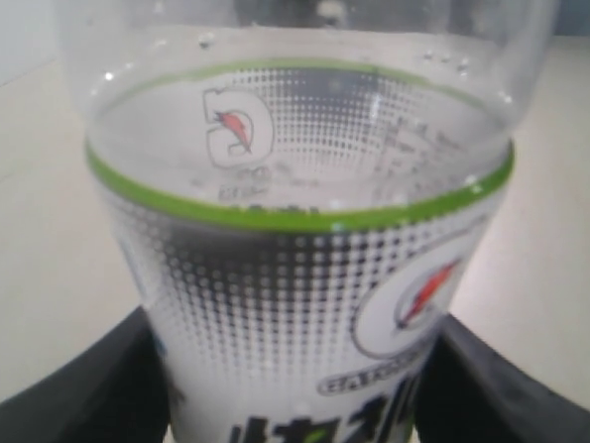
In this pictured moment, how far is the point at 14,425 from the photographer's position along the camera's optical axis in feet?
0.213

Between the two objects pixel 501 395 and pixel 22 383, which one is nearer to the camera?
pixel 501 395

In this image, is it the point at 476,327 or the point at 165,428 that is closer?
the point at 165,428

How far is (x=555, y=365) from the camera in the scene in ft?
0.649

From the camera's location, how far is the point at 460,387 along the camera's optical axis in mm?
85

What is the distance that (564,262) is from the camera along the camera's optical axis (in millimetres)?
246

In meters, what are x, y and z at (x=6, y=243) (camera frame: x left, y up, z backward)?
(0.161, -0.012, -0.275)

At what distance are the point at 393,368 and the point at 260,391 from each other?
0.022m

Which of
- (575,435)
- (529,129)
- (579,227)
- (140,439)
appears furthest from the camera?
(529,129)

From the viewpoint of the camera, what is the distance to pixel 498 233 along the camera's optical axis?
0.266 metres

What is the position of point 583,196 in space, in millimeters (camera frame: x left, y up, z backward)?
(-170, 15, -291)

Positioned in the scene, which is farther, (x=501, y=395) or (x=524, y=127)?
(x=524, y=127)

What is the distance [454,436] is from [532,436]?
25 millimetres

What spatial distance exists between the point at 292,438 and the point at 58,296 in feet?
0.648

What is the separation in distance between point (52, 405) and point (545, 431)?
68 mm

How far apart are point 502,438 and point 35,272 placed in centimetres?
24.6

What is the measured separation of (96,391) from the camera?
7.5 centimetres

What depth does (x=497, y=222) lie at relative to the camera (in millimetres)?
274

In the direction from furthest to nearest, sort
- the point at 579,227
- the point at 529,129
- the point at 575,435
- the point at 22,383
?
the point at 529,129 > the point at 579,227 > the point at 22,383 > the point at 575,435

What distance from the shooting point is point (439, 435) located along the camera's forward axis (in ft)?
0.312

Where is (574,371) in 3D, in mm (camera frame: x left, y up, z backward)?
(-109, -58, -195)

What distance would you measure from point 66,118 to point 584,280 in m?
0.394

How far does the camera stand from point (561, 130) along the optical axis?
0.362m
